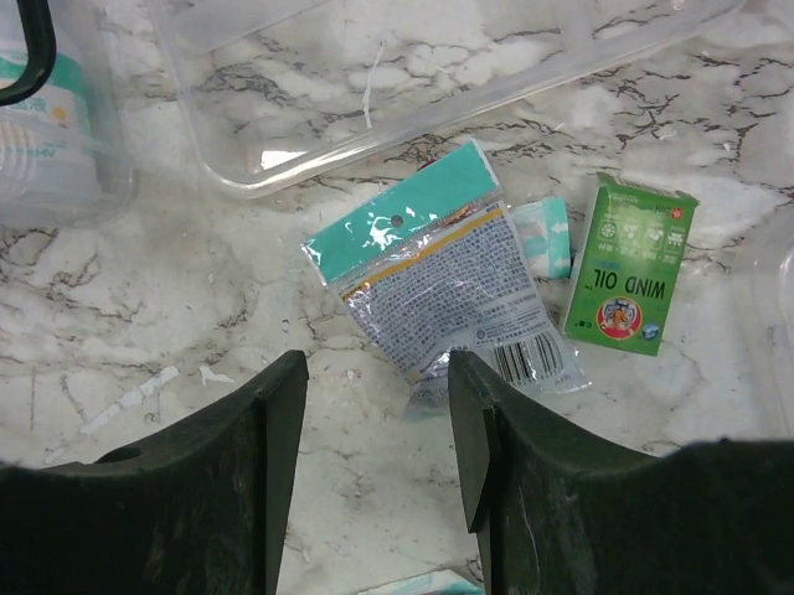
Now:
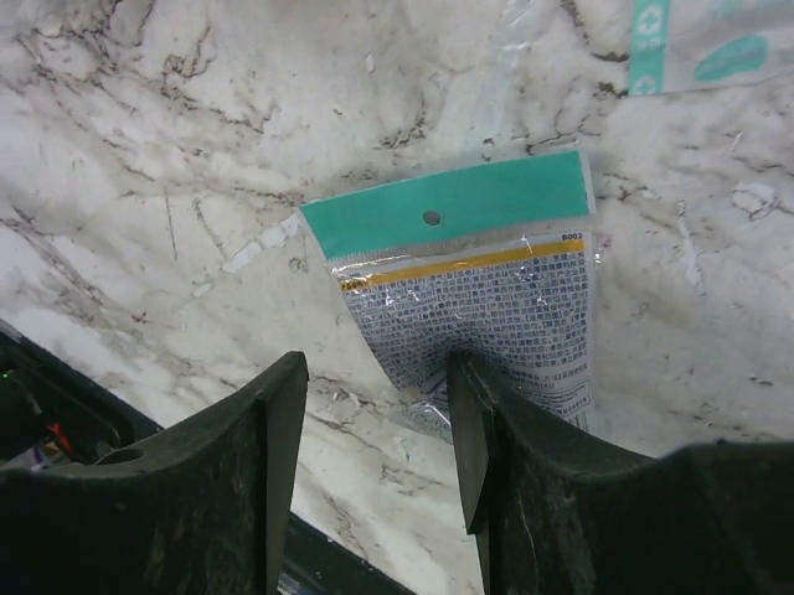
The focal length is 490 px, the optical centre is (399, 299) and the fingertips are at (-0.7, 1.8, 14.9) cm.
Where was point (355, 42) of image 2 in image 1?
[201, 267]
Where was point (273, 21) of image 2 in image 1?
[146, 253]
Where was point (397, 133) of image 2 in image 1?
[229, 318]
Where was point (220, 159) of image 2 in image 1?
[91, 342]
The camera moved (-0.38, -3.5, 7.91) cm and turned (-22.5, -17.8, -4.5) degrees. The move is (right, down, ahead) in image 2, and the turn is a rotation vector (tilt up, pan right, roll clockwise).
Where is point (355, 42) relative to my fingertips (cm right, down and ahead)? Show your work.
In image 1: (201, 267)
Lens distortion: small, but the shift is too small to rely on once the turn is undone
Estimated depth ≈ 13.2 cm
Right of the camera = (x - centre x) * depth / focal length = (355 - 399) * 13.2 / 490 = -1.2 cm
Down from the camera = (y - centre y) * depth / focal length = (42 - 299) * 13.2 / 490 = -6.9 cm
From the fingertips = (right, down, depth) - fingertips = (-1.2, -6.9, 13.2) - (-0.7, 1.8, 14.9) = (-0.5, -8.7, -1.7) cm
Between the fingers? no
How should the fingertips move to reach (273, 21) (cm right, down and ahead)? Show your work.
In image 1: (146, 253)
Lens distortion: small
Corrected for the turn = (146, 253) rotated by (22.5, 17.8, 4.5) degrees = (311, 41)
Disparity in x = 311 - 273 = 38 px
Pixels from centre = 311 - 399 = -88 px
Depth = (focal length * move right - pixels from centre * move ahead) / disparity = (490 * (-0.38) - (-88) * 7.91) / 38 = (-186.2 - (-696.08)) / 38 = 509.88 / 38 = 13.4 cm
Right of the camera = (x - centre x) * depth / focal length = (273 - 399) * 13.4 / 490 = -3.4 cm
Down from the camera = (y - centre y) * depth / focal length = (21 - 299) * 13.4 / 490 = -7.6 cm
From the fingertips = (right, down, depth) - fingertips = (-3.4, -7.6, 13.4) - (-0.7, 1.8, 14.9) = (-2.7, -9.4, -1.5) cm
Between the fingers? no
